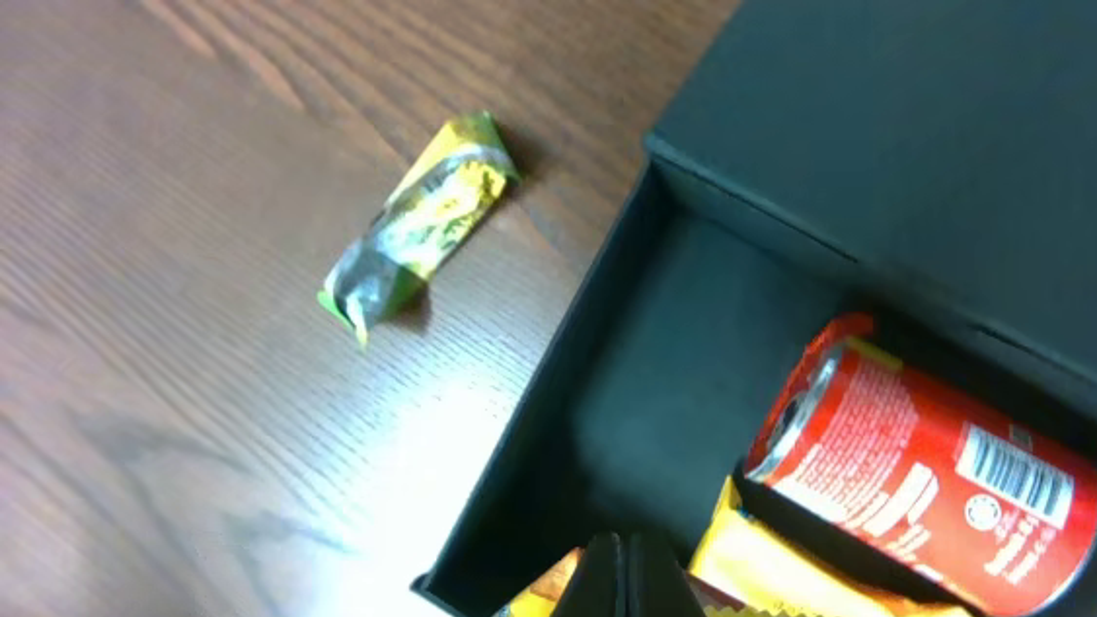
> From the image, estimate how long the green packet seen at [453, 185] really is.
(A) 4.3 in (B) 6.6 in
(A)
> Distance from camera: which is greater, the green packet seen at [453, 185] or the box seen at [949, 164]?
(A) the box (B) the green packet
(B)
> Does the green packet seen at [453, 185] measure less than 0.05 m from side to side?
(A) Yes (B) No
(A)
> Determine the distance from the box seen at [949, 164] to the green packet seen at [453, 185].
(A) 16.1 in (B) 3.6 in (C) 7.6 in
(C)
